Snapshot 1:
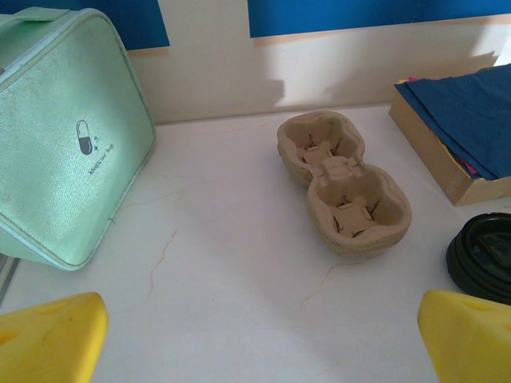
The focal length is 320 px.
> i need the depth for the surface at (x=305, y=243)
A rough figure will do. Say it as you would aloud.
sixteen inches
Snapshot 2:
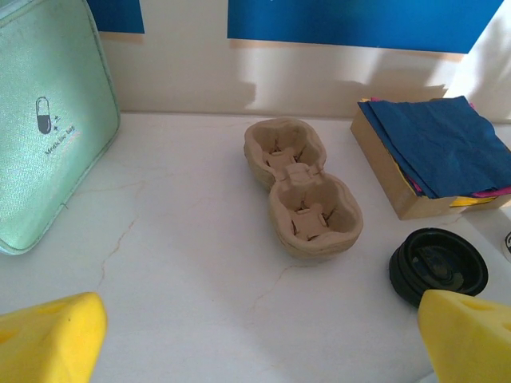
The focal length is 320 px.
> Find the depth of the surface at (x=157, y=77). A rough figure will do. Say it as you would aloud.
twenty-one inches
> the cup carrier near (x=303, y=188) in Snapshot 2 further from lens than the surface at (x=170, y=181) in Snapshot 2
nope
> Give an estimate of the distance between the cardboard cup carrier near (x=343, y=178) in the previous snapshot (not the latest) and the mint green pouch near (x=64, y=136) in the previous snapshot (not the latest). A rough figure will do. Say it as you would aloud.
twelve inches
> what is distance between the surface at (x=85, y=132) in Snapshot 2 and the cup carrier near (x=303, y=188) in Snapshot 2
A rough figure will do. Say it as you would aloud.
twelve inches
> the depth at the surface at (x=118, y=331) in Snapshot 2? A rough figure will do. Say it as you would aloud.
thirteen inches
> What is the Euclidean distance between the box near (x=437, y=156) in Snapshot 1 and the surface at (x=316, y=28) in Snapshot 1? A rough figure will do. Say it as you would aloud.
ten inches
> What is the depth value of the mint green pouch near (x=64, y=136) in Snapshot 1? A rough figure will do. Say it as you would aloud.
thirteen inches
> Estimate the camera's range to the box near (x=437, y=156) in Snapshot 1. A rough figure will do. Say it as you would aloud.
seventeen inches
